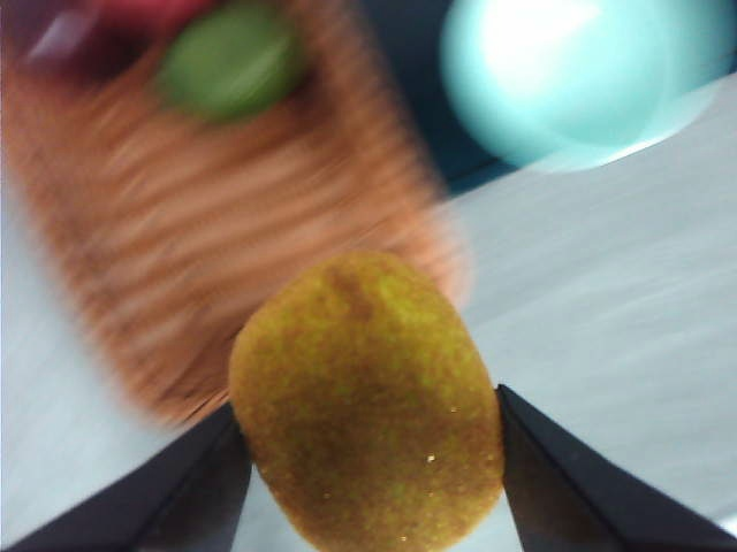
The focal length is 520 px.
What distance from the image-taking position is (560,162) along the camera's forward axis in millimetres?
323

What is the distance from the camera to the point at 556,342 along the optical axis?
13.05 inches

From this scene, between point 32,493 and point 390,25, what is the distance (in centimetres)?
39.0

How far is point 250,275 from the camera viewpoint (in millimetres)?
328

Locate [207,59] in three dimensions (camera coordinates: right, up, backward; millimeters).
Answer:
(-86, 111, -268)

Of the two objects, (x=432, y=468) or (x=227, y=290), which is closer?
(x=432, y=468)

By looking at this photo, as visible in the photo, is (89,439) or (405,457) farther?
(89,439)

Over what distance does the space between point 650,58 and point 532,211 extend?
111 mm

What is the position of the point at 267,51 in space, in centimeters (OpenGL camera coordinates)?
(-5.6, 11.6, -27.0)

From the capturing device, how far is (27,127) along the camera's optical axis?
0.288 meters

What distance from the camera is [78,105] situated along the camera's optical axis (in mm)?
317

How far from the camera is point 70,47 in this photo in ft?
0.879

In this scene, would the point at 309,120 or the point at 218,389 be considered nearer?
the point at 218,389

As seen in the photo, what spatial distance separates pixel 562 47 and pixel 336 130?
143 millimetres

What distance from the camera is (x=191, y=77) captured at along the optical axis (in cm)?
27.2

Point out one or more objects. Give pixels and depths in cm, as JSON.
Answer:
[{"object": "yellowish fruit", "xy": [369, 404], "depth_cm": 10.1}]

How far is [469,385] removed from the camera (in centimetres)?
10.6

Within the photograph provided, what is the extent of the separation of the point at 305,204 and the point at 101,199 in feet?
0.395
